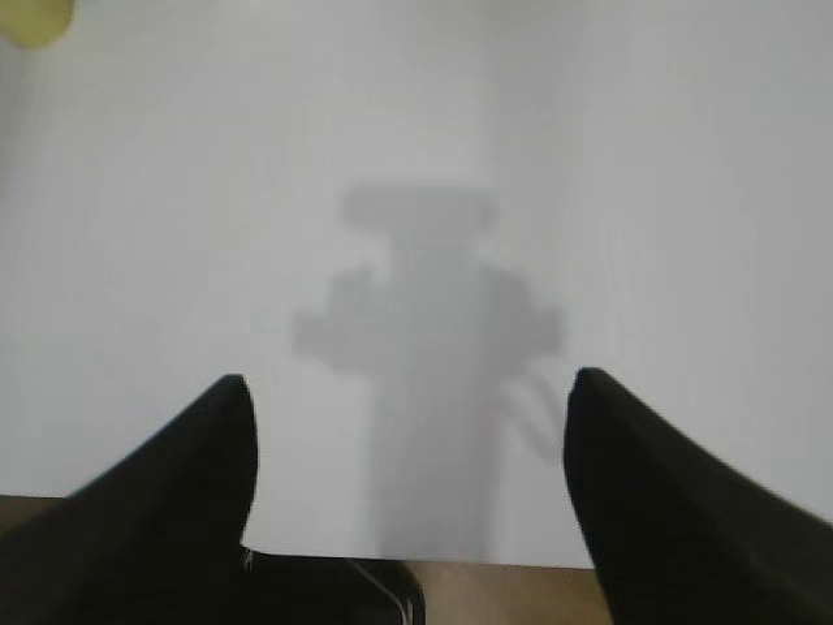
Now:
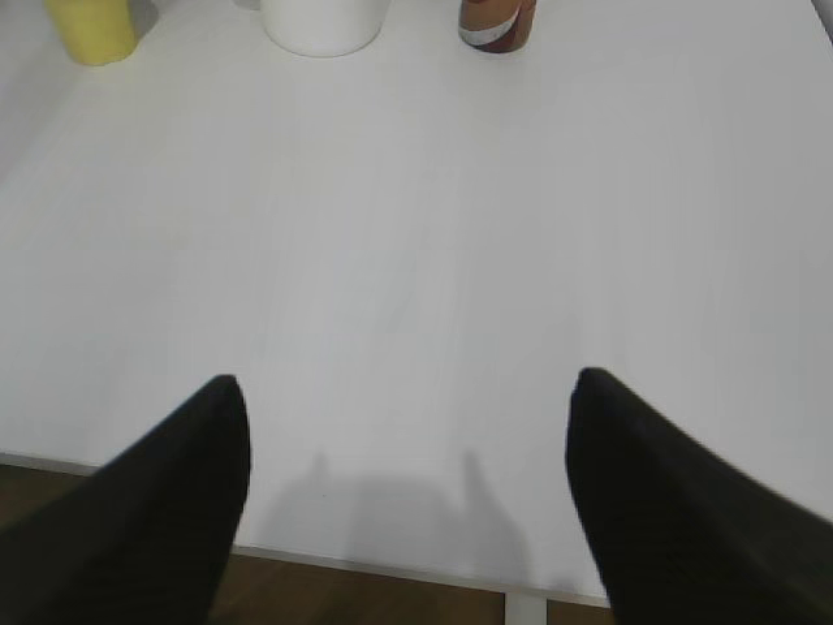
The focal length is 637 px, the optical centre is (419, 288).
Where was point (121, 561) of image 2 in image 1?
on the gripper
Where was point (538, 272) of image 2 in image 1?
[519, 273]
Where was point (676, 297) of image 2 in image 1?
[649, 286]
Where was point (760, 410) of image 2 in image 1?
[717, 396]
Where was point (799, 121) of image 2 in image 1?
[800, 39]
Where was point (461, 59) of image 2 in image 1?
out of view
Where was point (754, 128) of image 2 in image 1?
[749, 55]
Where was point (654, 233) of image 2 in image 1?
[632, 213]
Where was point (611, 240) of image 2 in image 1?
[589, 226]
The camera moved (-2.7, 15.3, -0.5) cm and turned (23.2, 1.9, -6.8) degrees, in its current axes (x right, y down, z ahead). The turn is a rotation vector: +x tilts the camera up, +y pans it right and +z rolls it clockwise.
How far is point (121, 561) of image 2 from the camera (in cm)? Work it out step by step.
In image 1: it moves with the camera, so can't triangulate
Depth by eye ≈ 7.1 cm
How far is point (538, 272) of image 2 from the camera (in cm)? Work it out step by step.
In image 1: (519, 273)
Lens distortion: small
Corrected for the turn = (519, 273) rotated by (-23.2, -1.9, 6.8) degrees = (489, 554)
Parallax in y = 554 - 272 = 282 px
Pixels from centre = 554 - 288 = 266 px
Depth = (focal length * move down - pixels from centre * move ahead) / parallax = (637 * 15.3 - 266 * (-0.5)) / 282 = (9746.1 - (-133)) / 282 = 9879.1 / 282 = 35.0 cm
